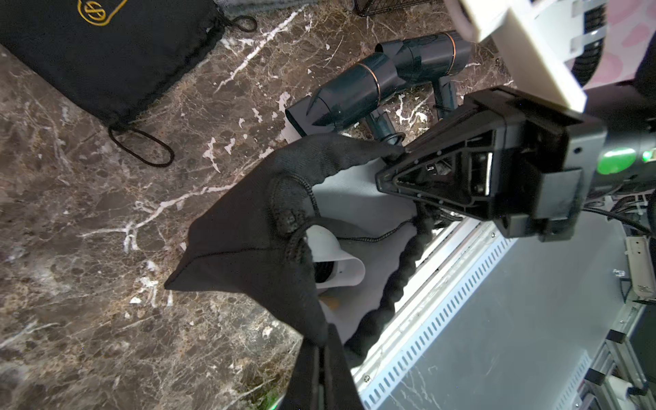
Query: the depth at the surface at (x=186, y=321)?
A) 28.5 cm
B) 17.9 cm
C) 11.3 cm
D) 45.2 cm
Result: A
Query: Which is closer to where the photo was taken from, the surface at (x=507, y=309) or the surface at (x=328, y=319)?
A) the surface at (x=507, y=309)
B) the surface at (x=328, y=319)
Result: B
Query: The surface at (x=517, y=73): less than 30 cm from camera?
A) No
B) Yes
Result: B
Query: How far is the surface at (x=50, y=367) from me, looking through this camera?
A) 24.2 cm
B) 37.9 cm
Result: A
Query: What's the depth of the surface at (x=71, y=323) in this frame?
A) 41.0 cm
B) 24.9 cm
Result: B
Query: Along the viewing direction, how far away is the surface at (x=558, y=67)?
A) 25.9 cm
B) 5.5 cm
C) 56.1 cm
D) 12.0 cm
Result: D
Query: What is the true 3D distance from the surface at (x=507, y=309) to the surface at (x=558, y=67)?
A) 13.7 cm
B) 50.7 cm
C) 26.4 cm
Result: B
